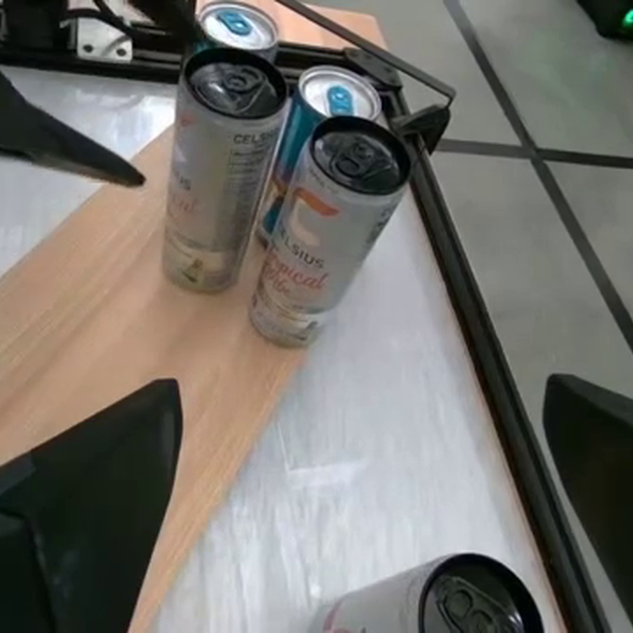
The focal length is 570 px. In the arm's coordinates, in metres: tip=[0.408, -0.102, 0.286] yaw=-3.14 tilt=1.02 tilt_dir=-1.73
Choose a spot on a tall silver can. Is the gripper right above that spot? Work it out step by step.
Tall silver can: at (459, 595)
Where the gripper would land: (192, 630)
Error right in the picture ≈ 0.096 m
Error up in the picture ≈ -0.002 m
Picture right, in the arm's axes = (cos(yaw), sin(yaw)) = (cos(-3.14), sin(-3.14)) = (-1.000, -0.002)
Picture up, in the arm's axes = (-sin(yaw), cos(yaw)) = (0.002, -1.000)
Move = error right × picture right + error up × picture up = 0.096 × (-1.000, -0.002) + (-0.002) × (0.002, -1.000) = (-0.096, 0.002) m
Target = tip + move = (0.408, -0.102) + (-0.096, 0.002) = (0.312, -0.100) m
Length of the move = √((-0.096)² + 0.002²) = 0.096 m
Lined up (within 0.02 m)? 0.096 ≥ 0.02, so no
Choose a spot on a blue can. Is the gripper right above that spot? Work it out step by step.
Blue can: at (334, 94)
Where the gripper would land: (192, 630)
Error right in the picture ≈ 0.032 m
Error up in the picture ≈ 0.261 m
Picture right, in the arm's axes = (cos(yaw), sin(yaw)) = (cos(-3.14), sin(-3.14)) = (-1.000, -0.002)
Picture up, in the arm's axes = (-sin(yaw), cos(yaw)) = (0.002, -1.000)
Move = error right × picture right + error up × picture up = 0.032 × (-1.000, -0.002) + 0.261 × (0.002, -1.000) = (-0.031, -0.261) m
Target = tip + move = (0.408, -0.102) + (-0.031, -0.261) = (0.377, -0.363) m
Length of the move = √((-0.031)² + (-0.261)²) = 0.263 m
Lined up (within 0.02 m)? 0.263 ≥ 0.02, so no
